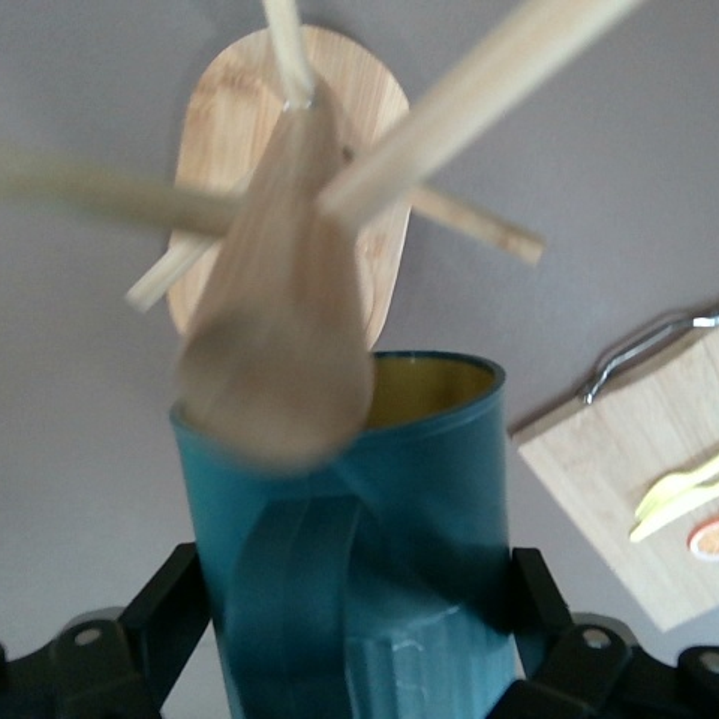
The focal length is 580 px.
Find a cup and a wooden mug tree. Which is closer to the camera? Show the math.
Cup: pixel (379, 613), depth: about 10.2 cm
Wooden mug tree: pixel (276, 381), depth: about 6.7 cm
Compare the depths: 6.7 < 10.2
Closer: wooden mug tree
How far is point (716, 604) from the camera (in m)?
0.591
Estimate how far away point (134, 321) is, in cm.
37.3
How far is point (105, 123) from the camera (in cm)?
31.2
